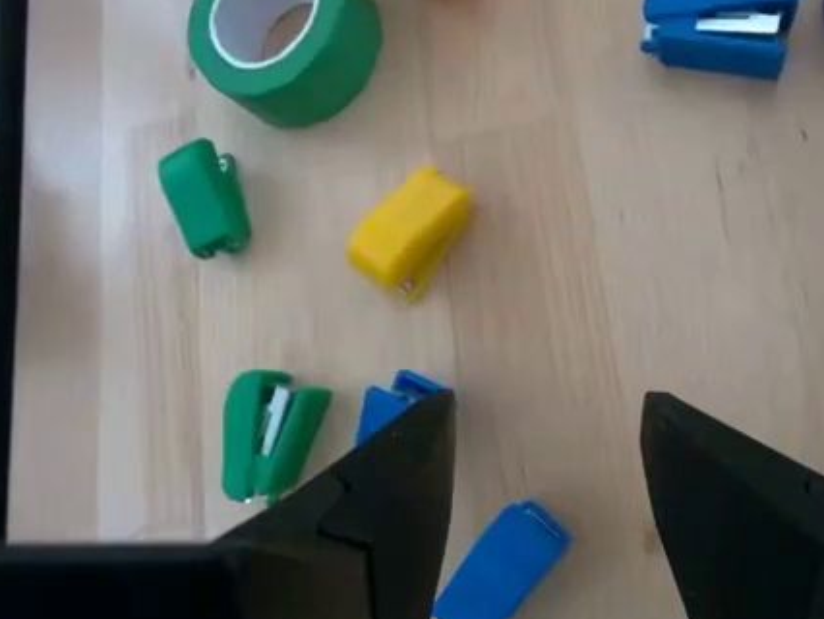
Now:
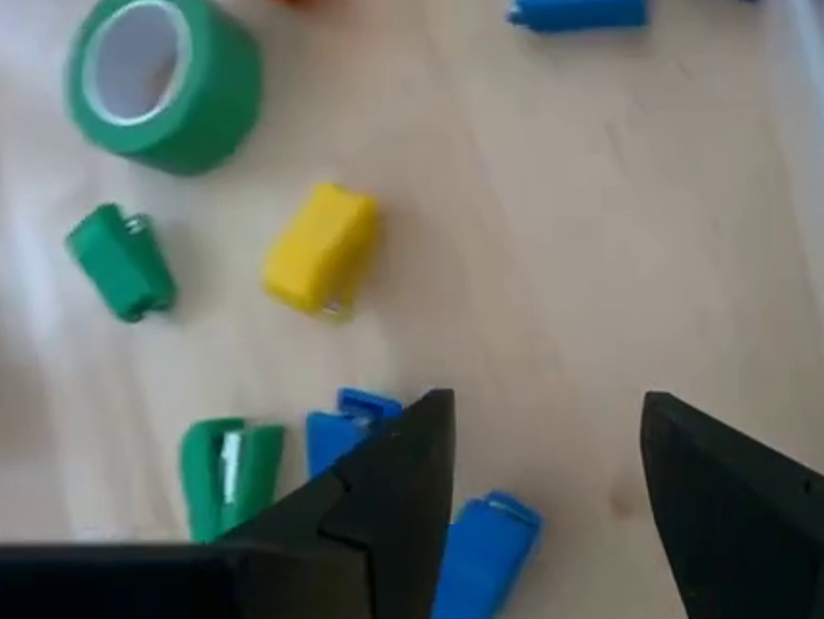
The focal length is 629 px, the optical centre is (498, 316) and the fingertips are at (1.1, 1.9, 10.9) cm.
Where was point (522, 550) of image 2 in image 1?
[548, 564]
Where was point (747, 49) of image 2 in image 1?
out of view
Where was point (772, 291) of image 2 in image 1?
out of view
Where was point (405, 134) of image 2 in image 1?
[512, 135]
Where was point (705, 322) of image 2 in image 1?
[776, 372]
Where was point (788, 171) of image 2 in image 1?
out of view
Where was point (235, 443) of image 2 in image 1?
[282, 399]
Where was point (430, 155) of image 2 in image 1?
[533, 161]
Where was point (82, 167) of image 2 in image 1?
[181, 98]
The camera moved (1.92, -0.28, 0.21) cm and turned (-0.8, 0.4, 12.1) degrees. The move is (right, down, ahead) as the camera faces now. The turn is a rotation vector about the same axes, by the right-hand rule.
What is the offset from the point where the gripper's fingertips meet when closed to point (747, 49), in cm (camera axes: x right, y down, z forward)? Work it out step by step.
Match in image 1: out of view, so can't triangulate
Depth by eye ≈ 16.2 cm
Right of the camera = (x - centre x) * depth / focal length = (747 - 498) * 16.2 / 629 = 6.4 cm
Down from the camera = (y - centre y) * depth / focal length = (49 - 316) * 16.2 / 629 = -6.9 cm
From the fingertips = (right, down, depth) - fingertips = (6.4, -6.9, 16.2) - (1.1, 1.9, 10.9) = (5.3, -8.8, 5.3) cm
Between the fingers? no
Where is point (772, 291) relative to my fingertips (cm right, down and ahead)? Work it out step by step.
Match in image 1: out of view, so can't triangulate
Depth by eye ≈ 15.5 cm
Right of the camera = (x - centre x) * depth / focal length = (772 - 498) * 15.5 / 629 = 6.8 cm
Down from the camera = (y - centre y) * depth / focal length = (291 - 316) * 15.5 / 629 = -0.6 cm
From the fingertips = (right, down, depth) - fingertips = (6.8, -0.6, 15.5) - (1.1, 1.9, 10.9) = (5.7, -2.5, 4.6) cm
Between the fingers? no
